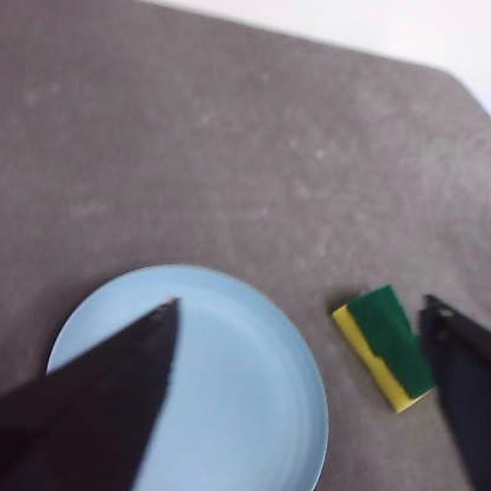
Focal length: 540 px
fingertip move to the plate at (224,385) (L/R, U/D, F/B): Left: 5.7 centimetres / down: 19.4 centimetres / forward: 21.5 centimetres
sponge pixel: (386,346)
